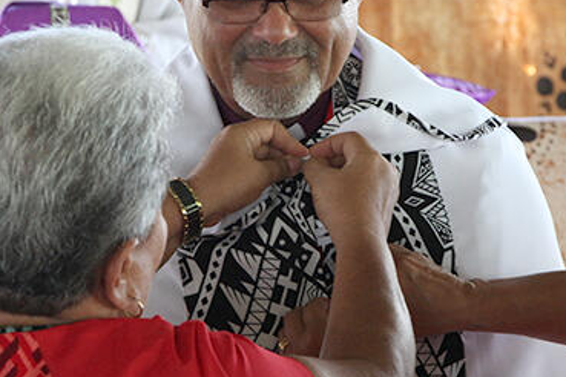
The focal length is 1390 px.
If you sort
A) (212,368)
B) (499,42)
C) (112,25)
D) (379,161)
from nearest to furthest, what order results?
(212,368) < (379,161) < (112,25) < (499,42)

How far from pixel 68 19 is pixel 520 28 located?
13.7 ft

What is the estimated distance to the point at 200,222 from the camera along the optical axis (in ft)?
6.38

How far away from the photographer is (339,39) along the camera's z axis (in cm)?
209

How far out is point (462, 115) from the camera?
2199mm

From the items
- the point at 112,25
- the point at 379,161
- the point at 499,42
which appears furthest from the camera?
the point at 499,42

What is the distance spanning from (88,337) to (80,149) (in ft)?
0.69

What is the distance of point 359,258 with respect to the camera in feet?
5.96

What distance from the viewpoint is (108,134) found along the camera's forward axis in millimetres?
1551

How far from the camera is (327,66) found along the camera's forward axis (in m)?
2.10

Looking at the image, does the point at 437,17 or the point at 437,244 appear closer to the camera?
the point at 437,244

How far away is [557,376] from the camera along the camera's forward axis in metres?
2.13

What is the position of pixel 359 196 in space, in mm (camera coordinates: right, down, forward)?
(105, 12, 1905)

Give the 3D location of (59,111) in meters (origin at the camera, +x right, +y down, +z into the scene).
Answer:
(-0.25, -0.09, 1.53)

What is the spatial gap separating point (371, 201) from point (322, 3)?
1.10 ft

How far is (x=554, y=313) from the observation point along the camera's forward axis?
194cm

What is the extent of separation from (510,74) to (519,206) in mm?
5362

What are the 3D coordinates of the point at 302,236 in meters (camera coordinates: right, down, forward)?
(0.03, 0.07, 2.07)

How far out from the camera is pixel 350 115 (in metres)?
2.14

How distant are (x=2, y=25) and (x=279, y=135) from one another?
6.26 ft

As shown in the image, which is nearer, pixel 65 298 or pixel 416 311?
pixel 65 298

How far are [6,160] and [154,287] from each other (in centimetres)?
66

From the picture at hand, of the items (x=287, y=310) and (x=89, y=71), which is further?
(x=287, y=310)
